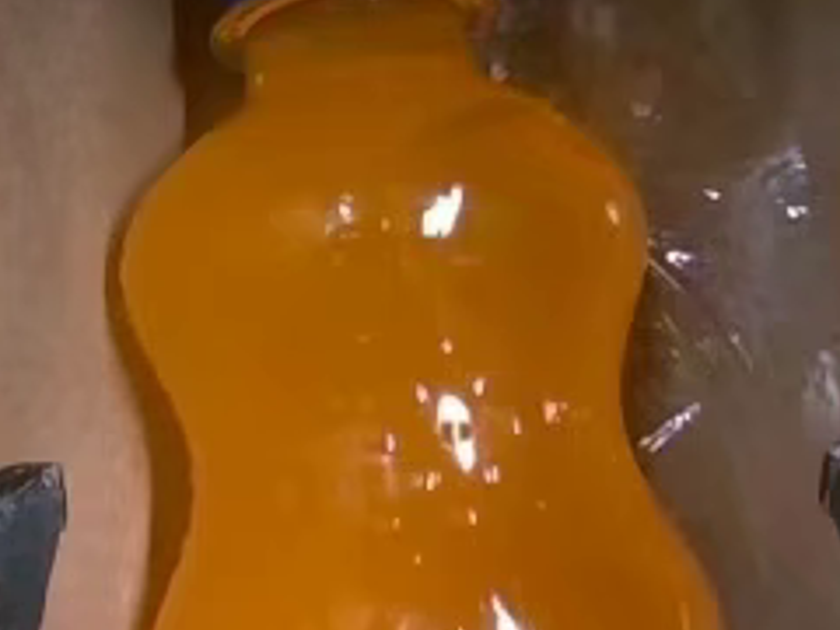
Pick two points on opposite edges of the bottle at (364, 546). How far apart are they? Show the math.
True size ≈ 5.1 cm
Edge pixels: (178, 559), (674, 526)
Size in pixels = √((674 - 178)² + (559 - 526)²) = 497 px
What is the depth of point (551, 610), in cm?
12.9
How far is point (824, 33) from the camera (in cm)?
15.8
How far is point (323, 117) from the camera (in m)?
0.143
